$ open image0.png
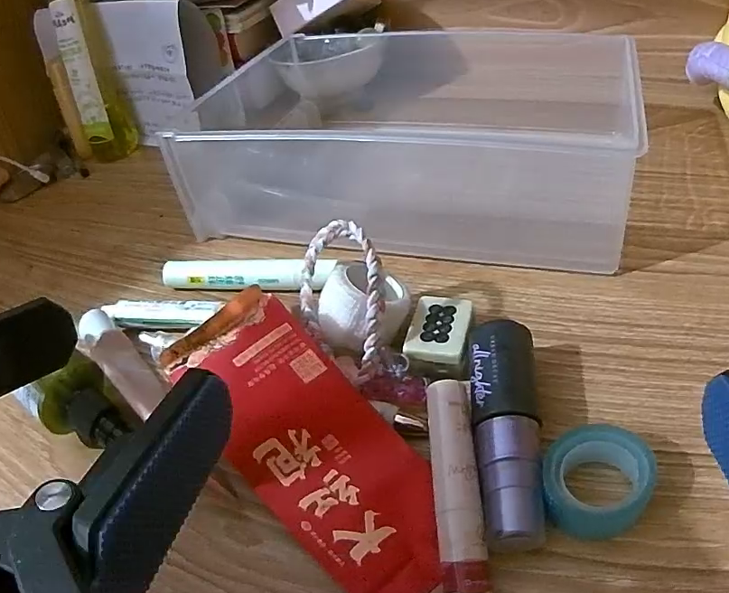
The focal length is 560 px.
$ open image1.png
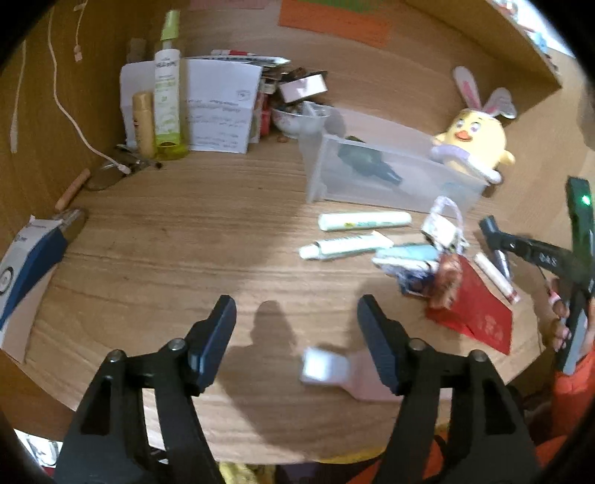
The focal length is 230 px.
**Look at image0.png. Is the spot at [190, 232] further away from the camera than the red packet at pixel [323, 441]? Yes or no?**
Yes

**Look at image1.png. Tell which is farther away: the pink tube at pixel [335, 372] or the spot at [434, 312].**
spot at [434, 312]

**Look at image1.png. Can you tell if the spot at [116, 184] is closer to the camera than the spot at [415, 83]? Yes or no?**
Yes

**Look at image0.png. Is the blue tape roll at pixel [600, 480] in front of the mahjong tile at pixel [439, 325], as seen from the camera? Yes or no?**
Yes

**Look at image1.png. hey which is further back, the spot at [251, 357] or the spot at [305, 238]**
spot at [305, 238]

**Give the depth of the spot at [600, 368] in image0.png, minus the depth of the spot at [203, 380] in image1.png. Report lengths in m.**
0.156

